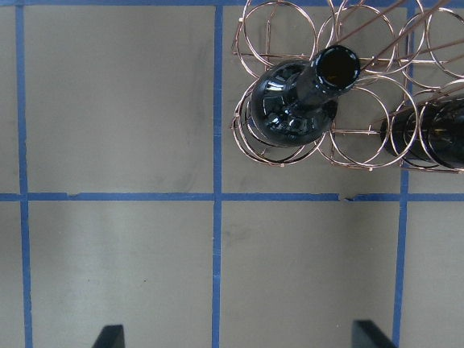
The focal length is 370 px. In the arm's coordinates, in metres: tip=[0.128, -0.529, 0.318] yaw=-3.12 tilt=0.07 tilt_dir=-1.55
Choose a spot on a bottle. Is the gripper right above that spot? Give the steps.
Bottle: pixel (292, 105)
Spot straight below the gripper: (218, 232)
Offset right in the image ~ 0.052 m
Offset up in the image ~ 0.119 m
Image right, in the arm's axes = (cos(yaw), sin(yaw)) = (cos(-3.12), sin(-3.12)) = (-1.000, -0.022)
Image up, in the arm's axes = (-sin(yaw), cos(yaw)) = (0.022, -1.000)
Move = offset right * image right + offset up * image up = 0.052 * (-1.000, -0.022) + 0.119 * (0.022, -1.000) = (-0.049, -0.120) m
Goal = tip + move = (0.128, -0.529) + (-0.049, -0.120) = (0.079, -0.649) m
Distance to move = sqrt((-0.049)**2 + (-0.120)**2) = 0.130 m
Lined up (within 0.02 m)? 0.130 >= 0.02, so no
